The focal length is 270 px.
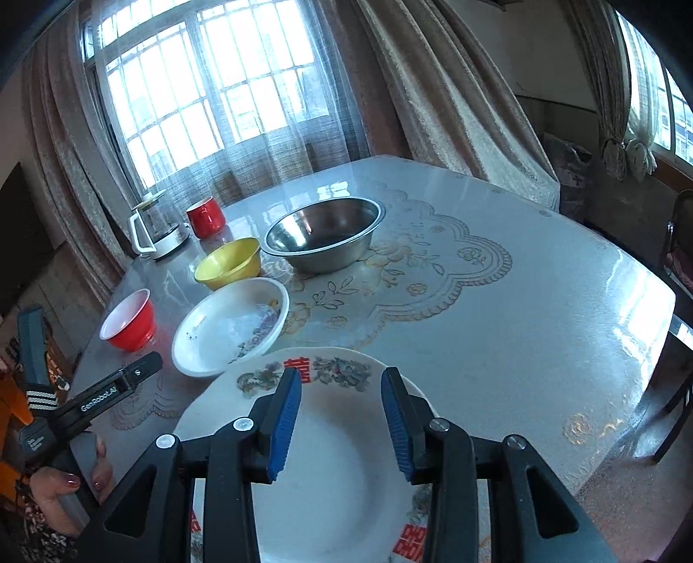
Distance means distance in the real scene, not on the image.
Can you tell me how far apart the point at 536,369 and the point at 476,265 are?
15.2 cm

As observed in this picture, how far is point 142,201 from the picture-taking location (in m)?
0.52

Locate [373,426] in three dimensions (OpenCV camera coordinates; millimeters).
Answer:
(21, 79, 156)

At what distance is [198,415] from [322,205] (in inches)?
13.25

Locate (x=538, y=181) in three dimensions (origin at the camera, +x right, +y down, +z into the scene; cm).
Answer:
(102.4, -62.3, 99.1)

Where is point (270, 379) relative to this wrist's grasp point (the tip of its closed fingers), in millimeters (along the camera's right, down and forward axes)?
(-54, 22, 63)

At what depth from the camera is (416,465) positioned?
6.3cm

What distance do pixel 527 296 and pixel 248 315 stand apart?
0.32m

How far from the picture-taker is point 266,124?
0.89m

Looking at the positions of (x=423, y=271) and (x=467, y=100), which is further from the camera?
(x=467, y=100)

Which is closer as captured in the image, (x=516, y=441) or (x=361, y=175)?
(x=516, y=441)

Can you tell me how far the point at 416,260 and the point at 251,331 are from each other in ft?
0.71

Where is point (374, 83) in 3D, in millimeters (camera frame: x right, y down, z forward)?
(132, -850, 771)

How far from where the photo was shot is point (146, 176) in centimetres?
102.9

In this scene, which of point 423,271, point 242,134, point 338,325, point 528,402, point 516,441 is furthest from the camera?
point 242,134

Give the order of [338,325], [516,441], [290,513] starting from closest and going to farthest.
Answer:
[516,441], [290,513], [338,325]

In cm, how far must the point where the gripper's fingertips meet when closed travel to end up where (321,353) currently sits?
6.7

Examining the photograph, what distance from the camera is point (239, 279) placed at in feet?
1.14

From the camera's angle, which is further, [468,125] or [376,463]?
[468,125]

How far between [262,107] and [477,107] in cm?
92.0

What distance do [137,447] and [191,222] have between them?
21.47 inches

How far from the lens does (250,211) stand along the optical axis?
0.67m

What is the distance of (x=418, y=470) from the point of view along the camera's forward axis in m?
0.06

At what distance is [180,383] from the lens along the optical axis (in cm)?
25.3

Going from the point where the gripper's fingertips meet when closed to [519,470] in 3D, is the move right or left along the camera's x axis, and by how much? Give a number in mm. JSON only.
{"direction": "right", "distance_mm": 50}

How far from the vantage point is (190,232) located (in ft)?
2.26

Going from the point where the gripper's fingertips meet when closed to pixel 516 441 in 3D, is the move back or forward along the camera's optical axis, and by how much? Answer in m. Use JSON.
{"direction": "back", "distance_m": 0.067}
